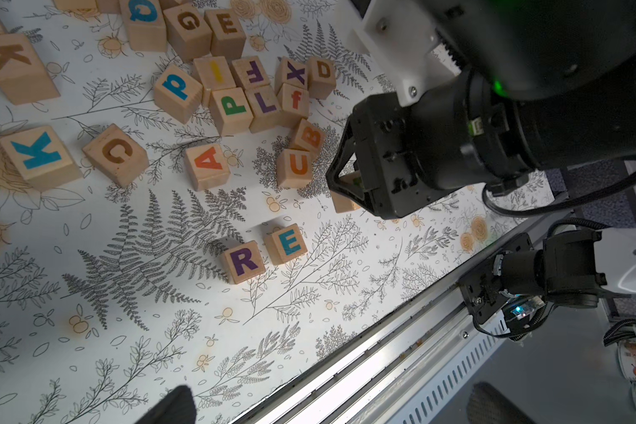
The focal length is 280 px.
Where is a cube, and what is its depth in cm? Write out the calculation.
Position in the image: (115, 154)
Endpoints: (101, 171), (133, 140)
Span in the image = √((133 - 101)² + (171 - 140)²) = 45 px
True span ≈ 3.2 cm
Distance = focal length · true span / span in the image = 280 · 3.2 / 45 = 19.9 cm
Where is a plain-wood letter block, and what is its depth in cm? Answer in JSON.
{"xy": [6, 52], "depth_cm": 19.6}
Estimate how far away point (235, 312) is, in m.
0.269
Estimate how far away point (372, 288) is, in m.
0.345
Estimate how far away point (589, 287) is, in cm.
33.6
